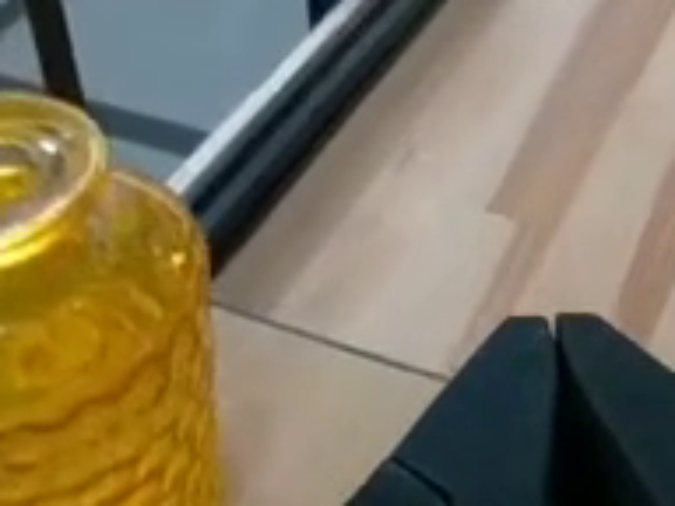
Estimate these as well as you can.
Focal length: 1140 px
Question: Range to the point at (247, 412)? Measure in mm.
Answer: ~287 millimeters

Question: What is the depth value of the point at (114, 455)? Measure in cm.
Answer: ~21.4 centimeters

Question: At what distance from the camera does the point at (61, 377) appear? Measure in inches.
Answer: ~8.0 inches

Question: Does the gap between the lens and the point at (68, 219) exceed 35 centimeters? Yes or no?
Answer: no

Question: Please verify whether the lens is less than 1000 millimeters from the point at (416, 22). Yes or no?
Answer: yes

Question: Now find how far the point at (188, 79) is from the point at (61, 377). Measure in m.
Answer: ~1.868 meters

